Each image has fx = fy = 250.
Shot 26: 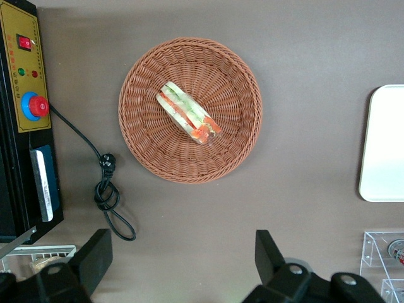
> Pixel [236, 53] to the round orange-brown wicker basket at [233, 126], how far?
6.1 inches
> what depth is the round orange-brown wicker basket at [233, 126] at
21.2 inches
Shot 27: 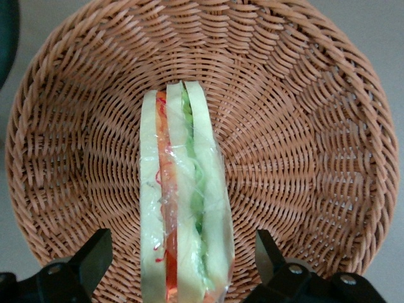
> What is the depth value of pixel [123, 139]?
8.8 inches
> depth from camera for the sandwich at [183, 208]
5.2 inches
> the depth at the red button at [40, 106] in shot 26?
19.4 inches
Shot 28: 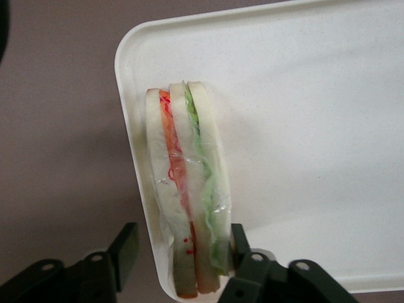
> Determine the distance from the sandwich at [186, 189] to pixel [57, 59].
6.4 inches
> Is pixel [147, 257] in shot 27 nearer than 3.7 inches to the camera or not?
no
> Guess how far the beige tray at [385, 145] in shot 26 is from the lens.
21.4 inches
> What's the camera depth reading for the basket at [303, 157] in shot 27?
8.3 inches
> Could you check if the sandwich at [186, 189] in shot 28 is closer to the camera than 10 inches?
yes
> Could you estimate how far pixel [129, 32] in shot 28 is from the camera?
7.4 inches
